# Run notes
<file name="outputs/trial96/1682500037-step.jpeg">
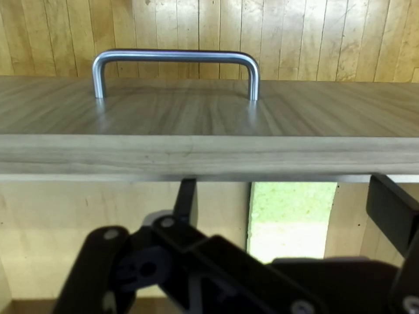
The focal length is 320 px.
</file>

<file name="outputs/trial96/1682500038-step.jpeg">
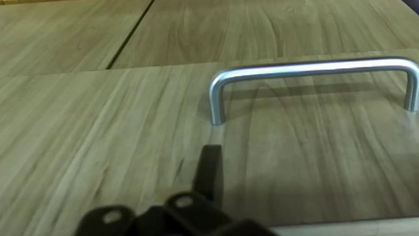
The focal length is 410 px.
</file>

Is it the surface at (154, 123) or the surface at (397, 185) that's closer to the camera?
the surface at (397, 185)
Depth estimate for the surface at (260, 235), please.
about 0.092 m
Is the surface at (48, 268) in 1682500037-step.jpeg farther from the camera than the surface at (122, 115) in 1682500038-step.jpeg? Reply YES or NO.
YES
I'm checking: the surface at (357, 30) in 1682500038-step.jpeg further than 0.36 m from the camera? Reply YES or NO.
YES
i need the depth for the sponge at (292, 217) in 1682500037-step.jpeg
about 0.266 m
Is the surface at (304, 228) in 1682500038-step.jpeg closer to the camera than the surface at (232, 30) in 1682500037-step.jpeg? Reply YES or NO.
YES
